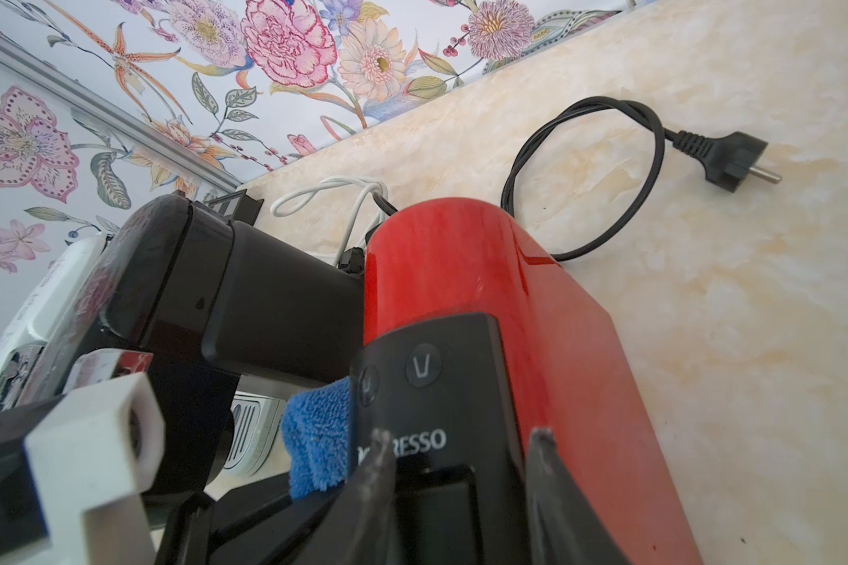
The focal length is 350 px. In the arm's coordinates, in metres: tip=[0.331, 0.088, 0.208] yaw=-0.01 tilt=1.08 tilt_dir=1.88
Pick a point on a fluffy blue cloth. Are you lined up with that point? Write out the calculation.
Fluffy blue cloth: at (316, 415)
Going straight down, the gripper lands at: (462, 457)
Offset right in the image ≈ -0.078 m
Offset up in the image ≈ 0.016 m
Image right, in the arm's axes = (cos(yaw), sin(yaw)) = (cos(-0.01), sin(-0.01)) = (1.000, -0.010)
Image up, in the arm's axes = (-sin(yaw), cos(yaw)) = (0.010, 1.000)
Move = offset right × image right + offset up × image up = -0.078 × (1.000, -0.010) + 0.016 × (0.010, 1.000) = (-0.078, 0.017) m
Target = tip + move = (0.331, 0.088) + (-0.078, 0.017) = (0.253, 0.105) m
Distance to move = √((-0.078)² + 0.017²) = 0.080 m
Lined up (within 0.02 m)? 0.080 ≥ 0.02, so no
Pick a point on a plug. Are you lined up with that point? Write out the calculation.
Plug: at (728, 156)
Going straight down, the gripper lands at: (462, 457)
Offset right in the image ≈ 0.125 m
Offset up in the image ≈ 0.181 m
Image right, in the arm's axes = (cos(yaw), sin(yaw)) = (cos(-0.01), sin(-0.01)) = (1.000, -0.010)
Image up, in the arm's axes = (-sin(yaw), cos(yaw)) = (0.010, 1.000)
Move = offset right × image right + offset up × image up = 0.125 × (1.000, -0.010) + 0.181 × (0.010, 1.000) = (0.127, 0.180) m
Target = tip + move = (0.331, 0.088) + (0.127, 0.180) = (0.458, 0.268) m
Distance to move = √(0.127² + 0.180²) = 0.220 m
Lined up (within 0.02 m)? 0.220 ≥ 0.02, so no
